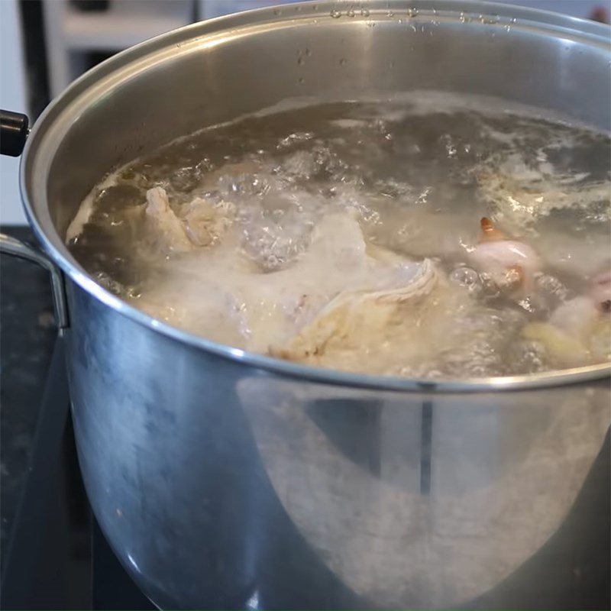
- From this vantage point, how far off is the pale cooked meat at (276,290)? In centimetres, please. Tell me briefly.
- Looks like 66.0 cm.
